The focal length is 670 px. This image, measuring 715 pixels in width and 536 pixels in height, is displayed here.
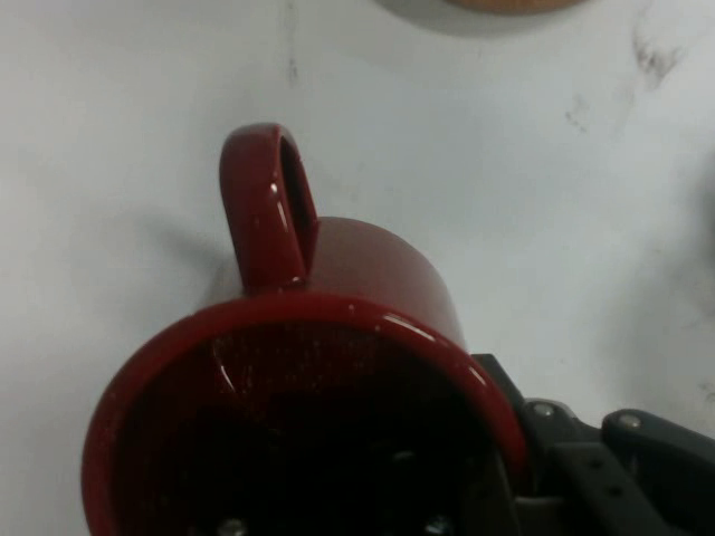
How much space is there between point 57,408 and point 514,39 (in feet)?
0.807

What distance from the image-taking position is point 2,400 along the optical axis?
295 millimetres

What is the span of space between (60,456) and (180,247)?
105mm

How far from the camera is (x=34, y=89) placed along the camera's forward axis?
289 mm

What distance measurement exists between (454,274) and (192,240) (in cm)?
11.1

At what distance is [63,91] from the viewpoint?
288mm

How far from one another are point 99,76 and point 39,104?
0.094 feet

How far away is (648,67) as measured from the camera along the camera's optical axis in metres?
0.271

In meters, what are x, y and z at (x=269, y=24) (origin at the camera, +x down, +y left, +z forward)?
(-0.101, 0.037, 0.282)

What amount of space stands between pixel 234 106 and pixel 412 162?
78 mm

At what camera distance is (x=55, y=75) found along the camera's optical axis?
289mm

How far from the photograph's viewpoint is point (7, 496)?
296 millimetres

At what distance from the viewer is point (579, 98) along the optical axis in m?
0.274

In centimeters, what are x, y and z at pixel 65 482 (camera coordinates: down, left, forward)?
(9.3, 12.6, 29.4)

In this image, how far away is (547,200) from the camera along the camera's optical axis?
276mm

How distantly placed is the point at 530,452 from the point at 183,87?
0.221m

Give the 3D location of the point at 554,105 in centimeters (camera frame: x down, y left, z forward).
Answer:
(-6.5, -7.9, 27.4)

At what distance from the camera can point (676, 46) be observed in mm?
271
